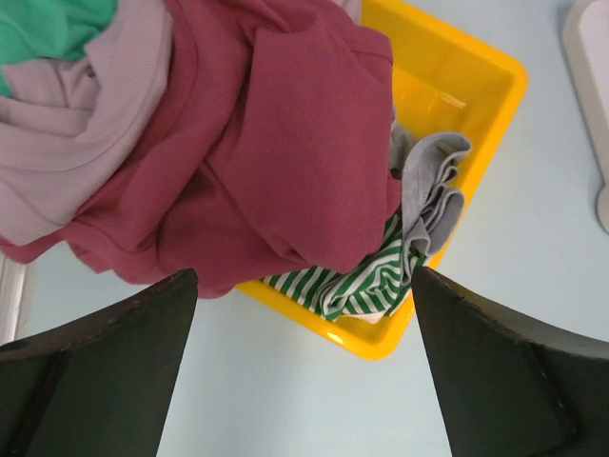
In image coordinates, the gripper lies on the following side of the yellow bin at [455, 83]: left.
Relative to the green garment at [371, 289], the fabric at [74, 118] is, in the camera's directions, 19 cm left, 11 cm up and 3 cm back.
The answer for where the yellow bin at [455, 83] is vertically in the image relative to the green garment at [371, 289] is up.
